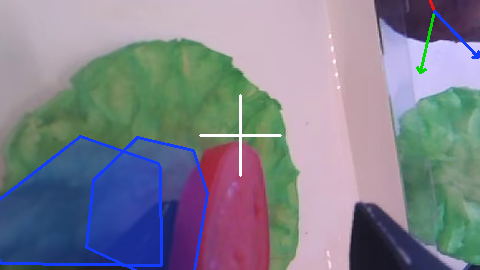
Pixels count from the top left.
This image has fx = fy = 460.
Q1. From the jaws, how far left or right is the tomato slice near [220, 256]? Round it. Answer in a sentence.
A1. The lateral move that lines the hand up with the tomato slice near [220, 256] is 0.01 meters left.

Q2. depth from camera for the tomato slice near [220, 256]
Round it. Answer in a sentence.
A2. The depth of the tomato slice near [220, 256] is 0.11 meters.

